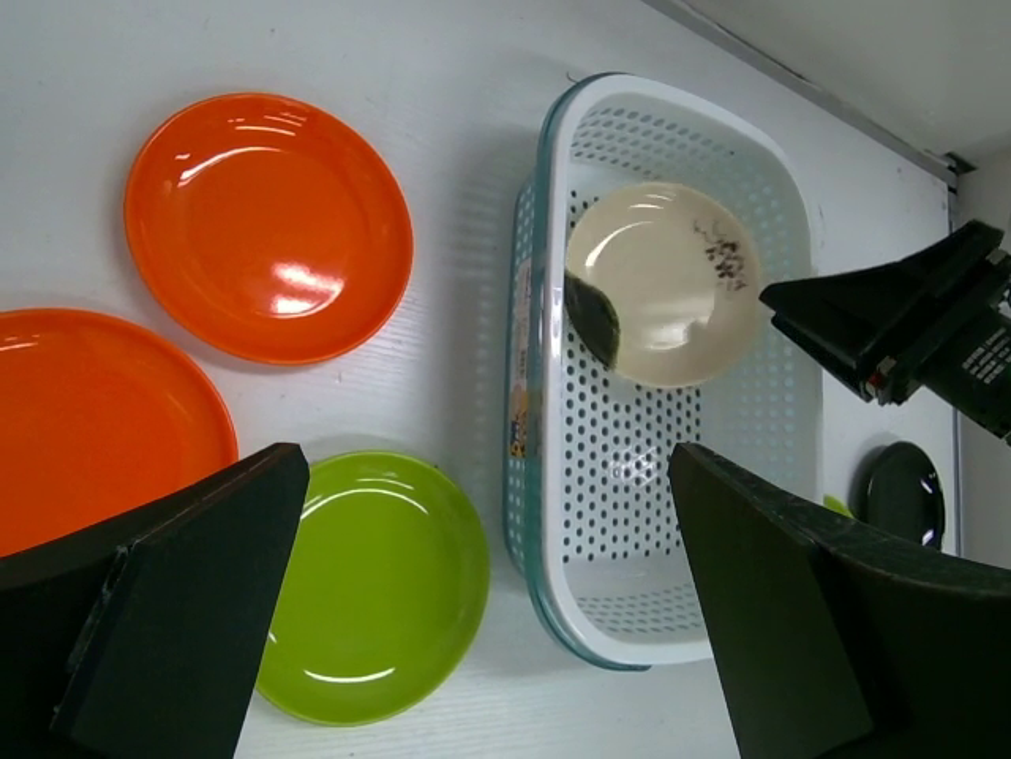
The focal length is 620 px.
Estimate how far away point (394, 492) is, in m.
0.366
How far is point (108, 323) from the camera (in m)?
0.294
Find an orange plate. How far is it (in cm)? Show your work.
Position in the image: (269, 222)
Endpoints: (177, 320), (359, 137)
Size in pixels = sqrt((359 - 177)^2 + (320 - 137)^2) = 258 px
Actual size: about 14.8 cm
Depth = focal length * actual size / size in pixels = 620 * 14.8 / 258 = 35.6 cm
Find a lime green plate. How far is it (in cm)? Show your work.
Position in the image: (384, 592)
Endpoints: (350, 724), (417, 460)
Size in pixels = sqrt((417 - 350)^2 + (724 - 460)^2) = 272 px
Actual size: about 14.9 cm
Depth = focal length * actual size / size in pixels = 620 * 14.9 / 272 = 34.0 cm
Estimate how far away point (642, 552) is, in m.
0.456
